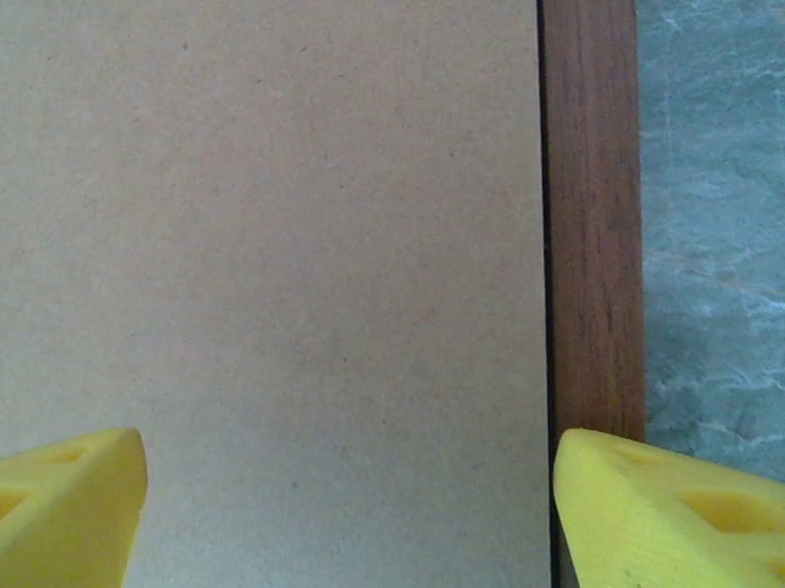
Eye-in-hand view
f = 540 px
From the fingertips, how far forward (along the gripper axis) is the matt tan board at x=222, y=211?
Around 2.4 in
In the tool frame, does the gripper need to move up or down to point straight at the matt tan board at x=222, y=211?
Up
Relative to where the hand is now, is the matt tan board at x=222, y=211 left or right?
Left
